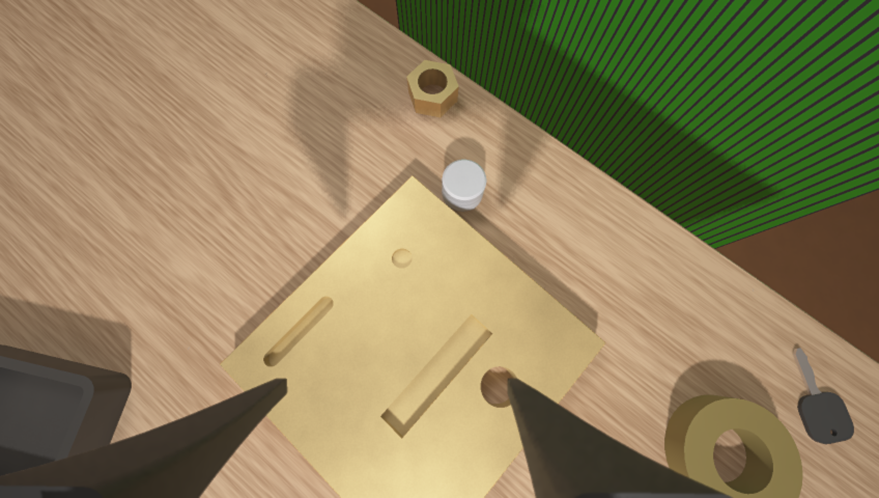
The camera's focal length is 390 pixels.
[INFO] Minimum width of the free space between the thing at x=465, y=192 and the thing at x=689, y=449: 17.4 centimeters
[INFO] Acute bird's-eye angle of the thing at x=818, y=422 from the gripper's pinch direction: 80°
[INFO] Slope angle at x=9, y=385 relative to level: 0°
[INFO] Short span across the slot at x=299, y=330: 0.9 centimeters
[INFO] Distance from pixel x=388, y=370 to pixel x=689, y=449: 17.0 centimeters
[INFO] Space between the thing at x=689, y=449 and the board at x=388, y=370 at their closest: 5.9 centimeters
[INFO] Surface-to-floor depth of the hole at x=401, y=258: 0.3 centimeters
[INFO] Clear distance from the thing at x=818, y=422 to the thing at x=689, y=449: 2.4 centimeters
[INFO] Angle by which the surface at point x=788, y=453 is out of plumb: 90°
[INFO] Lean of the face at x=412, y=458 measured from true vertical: 90°
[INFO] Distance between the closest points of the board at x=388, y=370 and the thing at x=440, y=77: 5.6 centimeters
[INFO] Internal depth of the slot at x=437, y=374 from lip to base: 0.6 centimeters
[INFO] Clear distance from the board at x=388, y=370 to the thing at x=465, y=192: 0.5 centimeters
